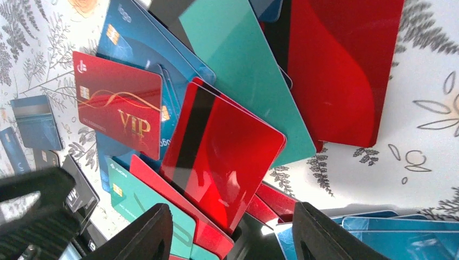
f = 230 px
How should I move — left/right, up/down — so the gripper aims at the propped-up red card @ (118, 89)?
7.6 cm to the left and 3.3 cm up
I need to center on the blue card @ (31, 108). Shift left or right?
left
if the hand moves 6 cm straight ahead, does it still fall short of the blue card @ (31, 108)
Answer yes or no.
yes
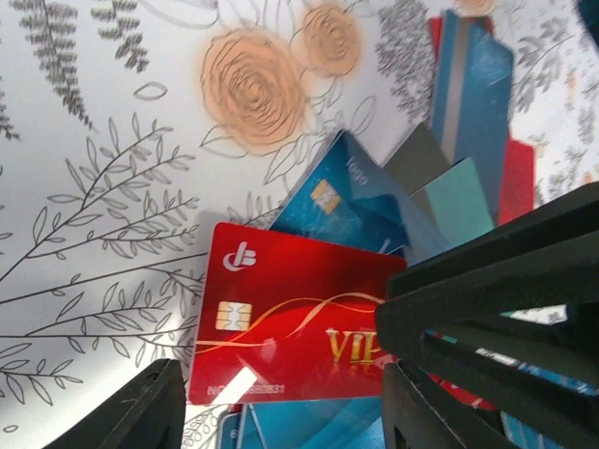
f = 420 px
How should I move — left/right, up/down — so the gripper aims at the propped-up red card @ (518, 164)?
12.5 cm to the right and 1.0 cm up
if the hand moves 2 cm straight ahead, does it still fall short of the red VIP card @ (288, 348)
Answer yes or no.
yes
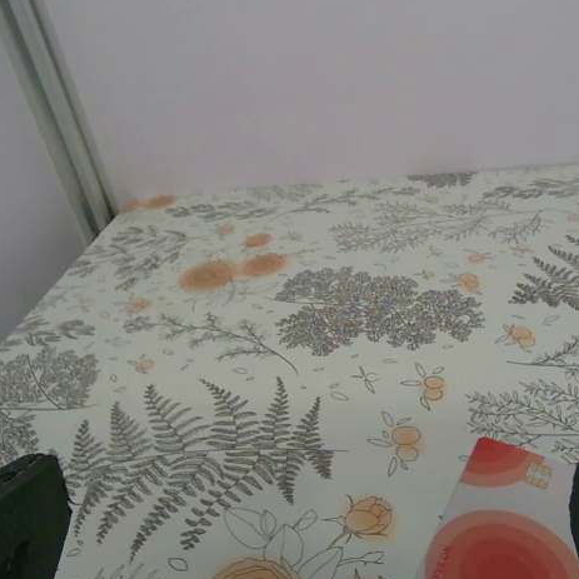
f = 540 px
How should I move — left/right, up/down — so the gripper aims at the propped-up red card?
6.9 cm to the right and 9.6 cm down
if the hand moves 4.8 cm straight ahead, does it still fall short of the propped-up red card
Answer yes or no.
yes
